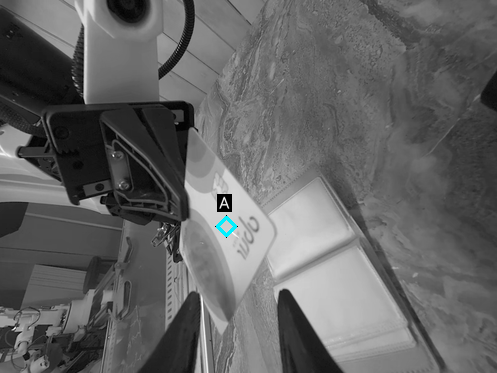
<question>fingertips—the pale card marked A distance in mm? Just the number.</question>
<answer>39</answer>
